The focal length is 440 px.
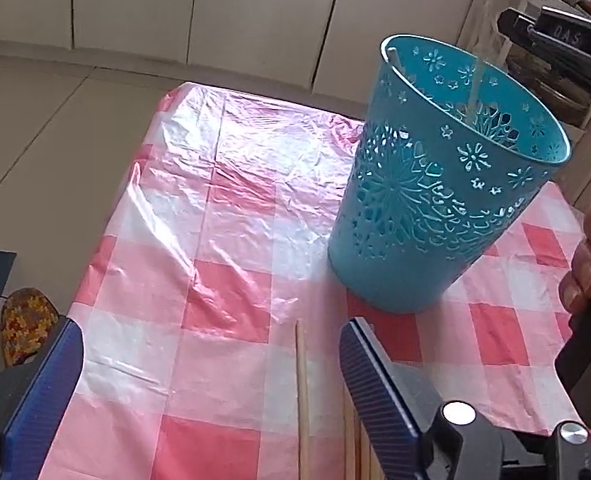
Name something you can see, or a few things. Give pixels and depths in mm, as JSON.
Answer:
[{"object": "teal basket", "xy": [439, 205], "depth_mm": 230}, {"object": "checked tabletop", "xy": [212, 248], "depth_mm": 305}]

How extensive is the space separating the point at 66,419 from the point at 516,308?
0.354 metres

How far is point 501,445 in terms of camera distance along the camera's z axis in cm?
7.4

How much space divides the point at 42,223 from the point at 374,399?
2.866 ft

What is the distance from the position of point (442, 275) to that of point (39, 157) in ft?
3.149

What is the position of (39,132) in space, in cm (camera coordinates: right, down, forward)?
(-64.7, -27.5, 94.9)

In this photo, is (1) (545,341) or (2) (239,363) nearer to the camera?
(2) (239,363)

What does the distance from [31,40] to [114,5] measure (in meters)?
0.331

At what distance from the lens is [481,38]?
977 millimetres

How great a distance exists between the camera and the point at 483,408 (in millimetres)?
275

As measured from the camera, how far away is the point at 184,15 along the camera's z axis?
1.066 metres

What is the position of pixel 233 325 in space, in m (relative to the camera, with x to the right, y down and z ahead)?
(-0.038, 0.054, 0.269)

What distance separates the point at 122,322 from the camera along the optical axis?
0.245 meters

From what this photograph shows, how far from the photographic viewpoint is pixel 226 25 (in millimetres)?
1088

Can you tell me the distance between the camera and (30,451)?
7.0cm

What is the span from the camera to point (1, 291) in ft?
2.113

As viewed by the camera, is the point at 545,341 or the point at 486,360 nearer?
the point at 486,360

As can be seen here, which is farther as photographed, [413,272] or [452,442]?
[413,272]
